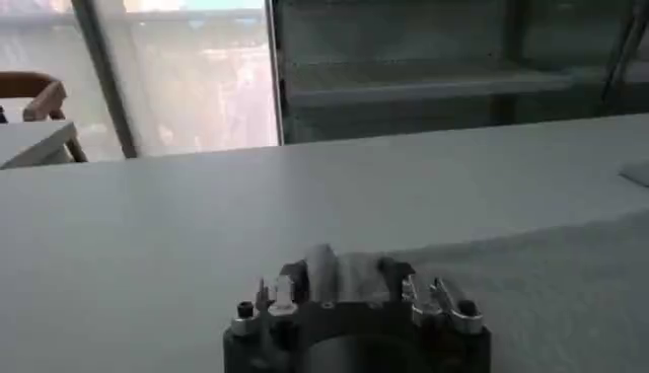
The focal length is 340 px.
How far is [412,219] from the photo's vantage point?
269 millimetres

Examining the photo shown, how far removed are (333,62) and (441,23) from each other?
439 mm

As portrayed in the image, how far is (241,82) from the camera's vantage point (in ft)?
4.778

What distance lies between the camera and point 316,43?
1.228 meters

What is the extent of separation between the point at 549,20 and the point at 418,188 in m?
1.220

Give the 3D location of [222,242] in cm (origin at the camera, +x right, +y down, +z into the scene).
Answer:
(-7.7, 3.9, 25.0)

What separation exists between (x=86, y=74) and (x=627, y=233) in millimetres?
1763

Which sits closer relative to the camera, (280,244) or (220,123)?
(280,244)

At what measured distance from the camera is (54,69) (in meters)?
1.374

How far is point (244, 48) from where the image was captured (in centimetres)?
139.1

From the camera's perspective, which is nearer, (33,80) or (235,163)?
(235,163)

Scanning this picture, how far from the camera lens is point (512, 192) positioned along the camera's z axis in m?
0.300

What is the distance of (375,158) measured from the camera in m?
0.366

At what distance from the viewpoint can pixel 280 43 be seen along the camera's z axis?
1.208m

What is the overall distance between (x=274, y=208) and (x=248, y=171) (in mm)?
77

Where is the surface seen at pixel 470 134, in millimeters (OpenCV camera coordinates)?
(182, -71, 419)

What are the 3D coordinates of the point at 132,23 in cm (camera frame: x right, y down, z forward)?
(-76.7, -66.3, 131.5)

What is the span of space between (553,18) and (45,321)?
4.818 ft

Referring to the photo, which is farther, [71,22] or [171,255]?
[71,22]

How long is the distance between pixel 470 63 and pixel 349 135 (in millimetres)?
514

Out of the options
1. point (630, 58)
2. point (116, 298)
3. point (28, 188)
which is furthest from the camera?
point (630, 58)

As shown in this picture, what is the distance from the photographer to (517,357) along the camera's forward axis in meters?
0.167

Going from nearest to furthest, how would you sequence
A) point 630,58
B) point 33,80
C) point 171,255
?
point 171,255
point 630,58
point 33,80
